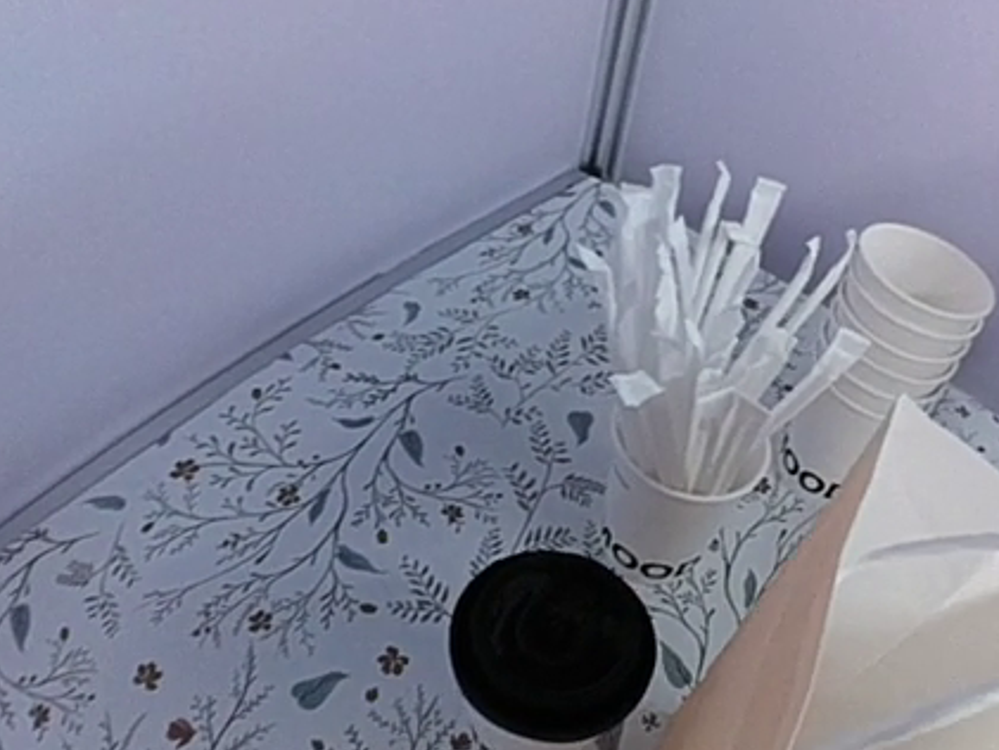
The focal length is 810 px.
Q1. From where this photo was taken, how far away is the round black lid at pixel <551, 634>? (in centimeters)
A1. 32.7 centimeters

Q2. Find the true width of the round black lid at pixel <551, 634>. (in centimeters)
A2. 8.7 centimeters

